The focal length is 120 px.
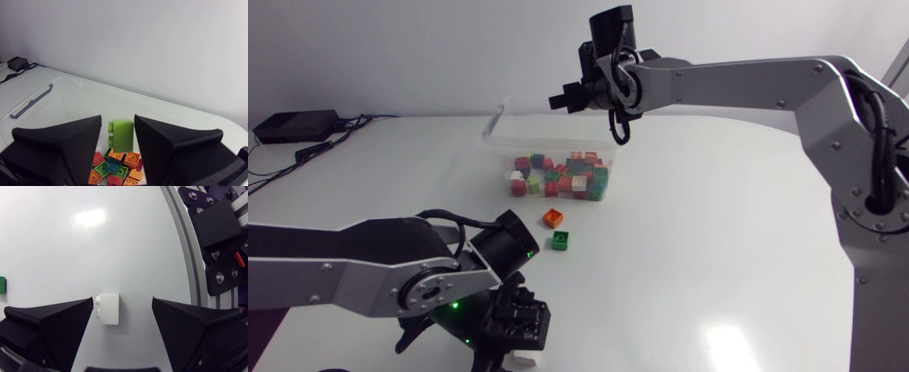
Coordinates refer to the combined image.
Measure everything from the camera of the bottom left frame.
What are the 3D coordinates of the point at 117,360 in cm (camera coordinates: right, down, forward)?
(-0.9, 11.7, 13.8)

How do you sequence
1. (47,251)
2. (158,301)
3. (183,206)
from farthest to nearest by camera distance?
(47,251), (183,206), (158,301)

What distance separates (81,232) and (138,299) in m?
0.120

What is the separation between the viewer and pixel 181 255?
0.507 ft

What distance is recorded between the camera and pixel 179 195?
0.121 m

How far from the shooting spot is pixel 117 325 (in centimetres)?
14.2

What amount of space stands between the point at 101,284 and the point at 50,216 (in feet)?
0.473

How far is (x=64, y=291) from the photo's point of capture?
14.1cm

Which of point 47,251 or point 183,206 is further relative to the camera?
point 47,251

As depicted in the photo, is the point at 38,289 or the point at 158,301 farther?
the point at 38,289

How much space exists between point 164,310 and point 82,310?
2.51 inches

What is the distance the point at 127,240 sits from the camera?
15.1cm

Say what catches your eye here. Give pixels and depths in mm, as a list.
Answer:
- white brick (108, 308): 114 mm

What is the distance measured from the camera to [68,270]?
0.470ft

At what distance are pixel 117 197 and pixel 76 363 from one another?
0.270 m

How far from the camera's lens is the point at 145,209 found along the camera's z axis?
0.157 m

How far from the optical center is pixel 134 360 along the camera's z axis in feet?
0.458

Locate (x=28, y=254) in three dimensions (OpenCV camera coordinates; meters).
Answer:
(-0.154, -0.036, 0.140)
